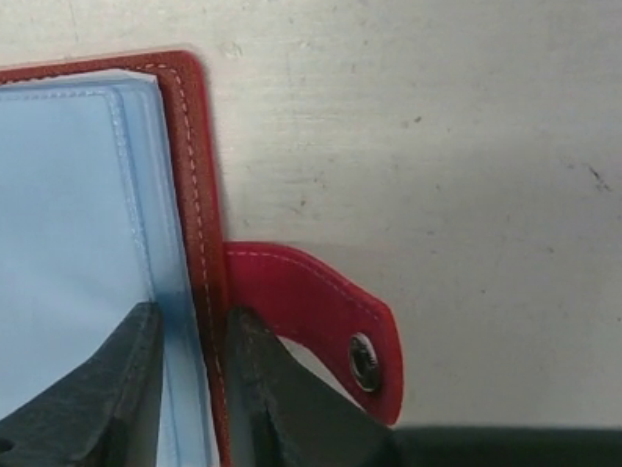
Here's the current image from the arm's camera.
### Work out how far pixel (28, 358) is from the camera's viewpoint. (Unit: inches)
6.2

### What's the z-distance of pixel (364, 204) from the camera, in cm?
13.9

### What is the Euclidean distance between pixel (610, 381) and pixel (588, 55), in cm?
6.5

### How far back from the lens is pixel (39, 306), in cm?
15.1

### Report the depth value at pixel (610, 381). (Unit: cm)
14.6

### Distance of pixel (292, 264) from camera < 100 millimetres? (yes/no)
no

